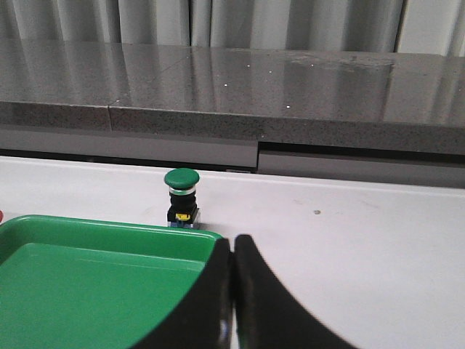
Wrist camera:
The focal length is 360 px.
fingertip advance needed to reach the green tray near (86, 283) (centimeters) = 19
the green tray side relative to gripper (left/right) = left
the green button forward separation from the gripper tips along the approach axis (centimeters) = 26
Fingers up or down in cam image for the green tray = down
the green button side relative to gripper (left/right) = left
